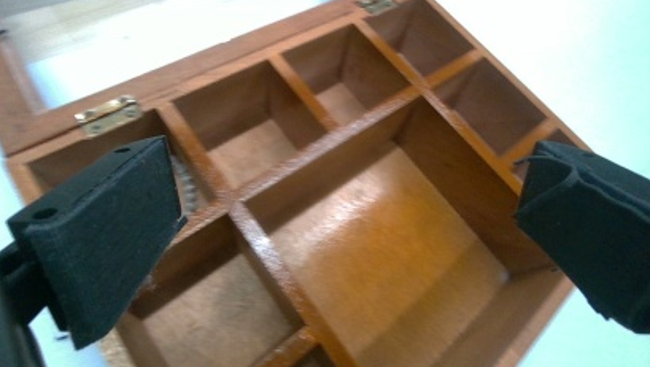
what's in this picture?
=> a varnished wooden box split into compartments sits on a white surface, with two black gripper fingers at the sides of the view.
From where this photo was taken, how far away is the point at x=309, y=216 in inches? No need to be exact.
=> about 8 inches
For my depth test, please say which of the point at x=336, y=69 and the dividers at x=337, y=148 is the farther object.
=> the point at x=336, y=69
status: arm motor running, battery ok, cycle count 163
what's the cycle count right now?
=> the cycle count is 163.
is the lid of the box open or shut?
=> the lid is open.
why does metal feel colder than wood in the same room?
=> metal conducts heat away from your hand faster than wood does.
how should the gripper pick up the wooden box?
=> grip an outer wall firmly, keeping it level
